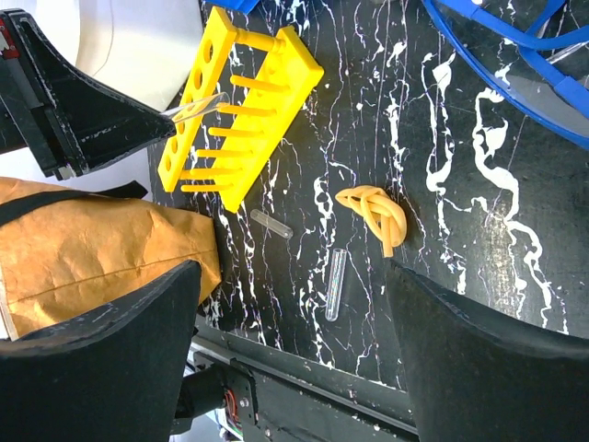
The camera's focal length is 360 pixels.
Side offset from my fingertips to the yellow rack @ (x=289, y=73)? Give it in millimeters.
left: 6
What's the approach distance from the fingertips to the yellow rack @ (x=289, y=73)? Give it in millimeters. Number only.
280
